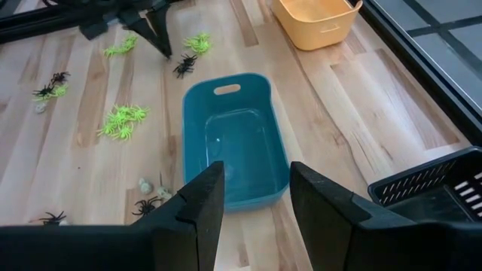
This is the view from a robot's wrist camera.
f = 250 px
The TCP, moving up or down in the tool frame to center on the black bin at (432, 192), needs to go nine centimetres down.
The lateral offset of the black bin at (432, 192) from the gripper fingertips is eighteen centimetres to the right.
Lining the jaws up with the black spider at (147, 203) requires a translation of twelve centimetres to the left and twelve centimetres down.
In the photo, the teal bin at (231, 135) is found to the left of the gripper.
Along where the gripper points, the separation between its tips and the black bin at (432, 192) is eleven centimetres.
